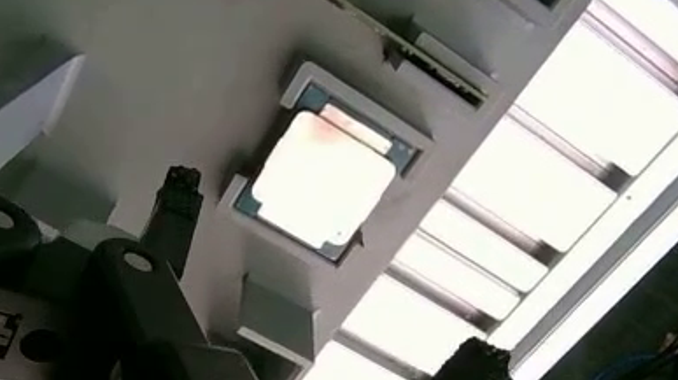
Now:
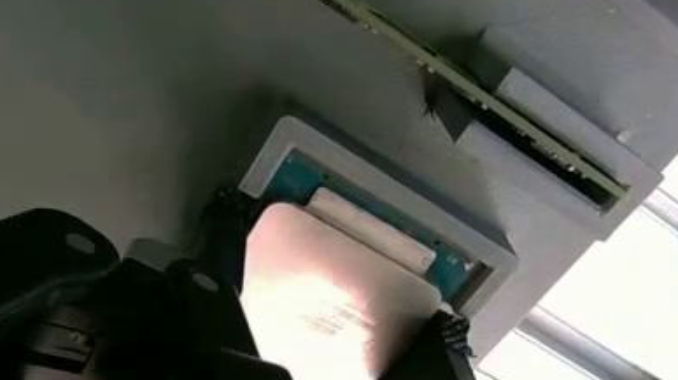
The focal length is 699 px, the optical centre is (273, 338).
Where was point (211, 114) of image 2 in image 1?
[263, 63]
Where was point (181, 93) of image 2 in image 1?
[247, 51]
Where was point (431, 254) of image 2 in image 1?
[389, 144]
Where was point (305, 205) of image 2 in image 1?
[319, 113]
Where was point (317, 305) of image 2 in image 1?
[323, 172]
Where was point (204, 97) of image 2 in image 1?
[259, 53]
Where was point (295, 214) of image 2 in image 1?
[313, 118]
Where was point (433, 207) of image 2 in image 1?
[388, 114]
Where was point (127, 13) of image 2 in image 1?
[219, 5]
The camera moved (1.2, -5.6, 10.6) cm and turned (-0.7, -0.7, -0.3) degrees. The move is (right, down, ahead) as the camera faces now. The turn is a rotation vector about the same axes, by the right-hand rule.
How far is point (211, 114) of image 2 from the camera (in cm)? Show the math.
Match in image 1: (263, 63)
Lens distortion: small
Corrected for the turn = (263, 63) rotated by (0.7, 0.7, 0.3) degrees = (273, 53)
Parallax in x = 273 - 211 = 62 px
Pixels from centre = 273 - 273 = 0 px
Depth = (focal length * move right - pixels from centre * move ahead) / parallax = (699 * 1.2 - 0 * 10.6) / 62 = (838.8 - 0) / 62 = 838.8 / 62 = 13.5 cm
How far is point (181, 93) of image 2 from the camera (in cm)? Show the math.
Match in image 1: (247, 51)
Lens distortion: small
Corrected for the turn = (247, 51) rotated by (0.7, 0.7, 0.3) degrees = (257, 41)
Parallax in x = 257 - 181 = 76 px
Pixels from centre = 257 - 273 = -16 px
Depth = (focal length * move right - pixels from centre * move ahead) / parallax = (699 * 1.2 - (-16) * 10.6) / 76 = (838.8 - (-169.6)) / 76 = 1008.4 / 76 = 13.3 cm
